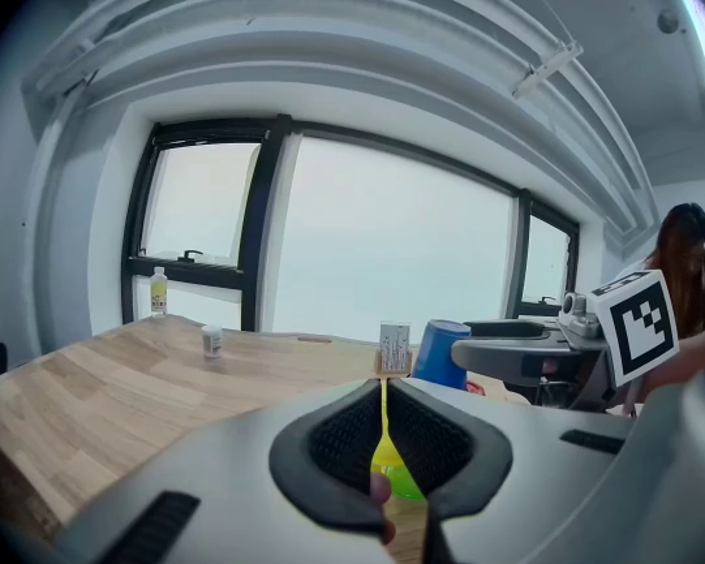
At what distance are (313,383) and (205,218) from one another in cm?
106.8

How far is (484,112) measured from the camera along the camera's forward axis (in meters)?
0.72

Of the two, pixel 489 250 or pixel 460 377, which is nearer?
pixel 460 377

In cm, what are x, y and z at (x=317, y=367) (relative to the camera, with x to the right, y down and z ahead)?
(-9.8, 23.1, 50.6)

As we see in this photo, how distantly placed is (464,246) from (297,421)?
1.32 m

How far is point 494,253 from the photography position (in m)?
1.16

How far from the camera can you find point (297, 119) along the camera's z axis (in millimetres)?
890

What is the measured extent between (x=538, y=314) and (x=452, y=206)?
1.20 meters

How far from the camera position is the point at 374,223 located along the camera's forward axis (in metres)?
1.05

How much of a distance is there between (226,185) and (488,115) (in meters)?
1.47

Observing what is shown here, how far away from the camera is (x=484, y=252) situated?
1.15 m

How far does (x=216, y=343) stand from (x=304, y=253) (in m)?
0.66

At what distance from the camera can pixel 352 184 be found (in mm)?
1021

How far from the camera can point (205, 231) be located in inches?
37.87

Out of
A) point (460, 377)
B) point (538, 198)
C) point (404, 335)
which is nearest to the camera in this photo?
point (460, 377)

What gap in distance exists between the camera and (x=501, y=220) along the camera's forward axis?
1144 millimetres

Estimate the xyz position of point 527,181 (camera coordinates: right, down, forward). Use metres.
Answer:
(1.163, -0.700, 0.945)

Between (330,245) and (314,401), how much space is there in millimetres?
997

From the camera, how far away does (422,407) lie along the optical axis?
0.07 metres

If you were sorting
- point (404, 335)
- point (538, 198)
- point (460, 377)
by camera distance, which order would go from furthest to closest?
point (538, 198), point (404, 335), point (460, 377)

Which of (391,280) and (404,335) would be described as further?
(391,280)

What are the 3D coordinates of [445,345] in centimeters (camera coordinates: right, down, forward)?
(8.7, 6.2, 16.9)
